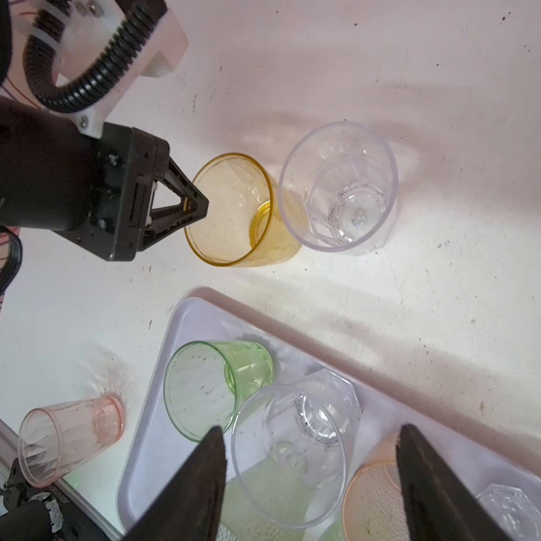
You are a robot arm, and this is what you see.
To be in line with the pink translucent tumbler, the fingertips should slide ten inches left.
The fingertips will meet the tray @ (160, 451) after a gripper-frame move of seven inches left, nine inches down and six inches forward.
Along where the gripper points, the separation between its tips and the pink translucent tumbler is six inches.
